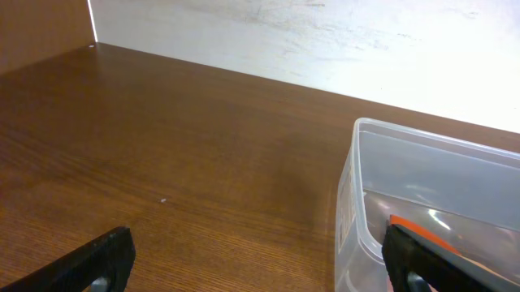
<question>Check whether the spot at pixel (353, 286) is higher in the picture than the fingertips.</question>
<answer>No</answer>
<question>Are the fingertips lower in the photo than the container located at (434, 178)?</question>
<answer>Yes</answer>
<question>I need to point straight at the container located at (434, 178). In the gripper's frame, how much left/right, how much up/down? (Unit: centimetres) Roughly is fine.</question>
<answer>Right 22 centimetres, then down 11 centimetres</answer>
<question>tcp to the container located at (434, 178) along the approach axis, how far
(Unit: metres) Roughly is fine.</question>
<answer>0.21 metres</answer>
